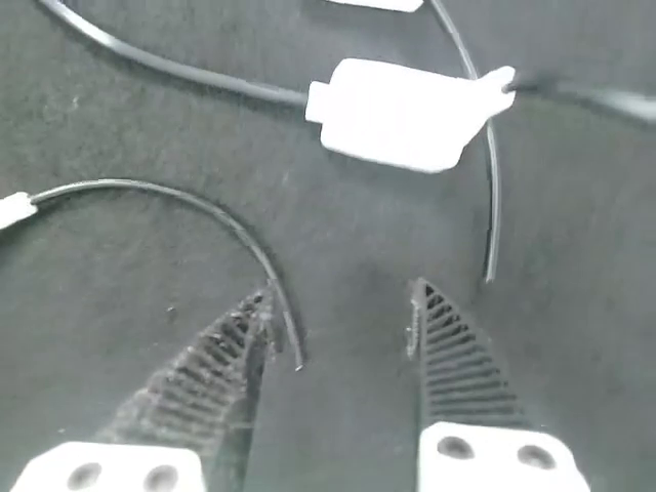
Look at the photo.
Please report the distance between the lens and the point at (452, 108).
15.4 centimetres

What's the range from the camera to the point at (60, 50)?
15.7 centimetres

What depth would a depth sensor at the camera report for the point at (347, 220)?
17.7 centimetres

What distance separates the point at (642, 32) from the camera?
19.6 centimetres

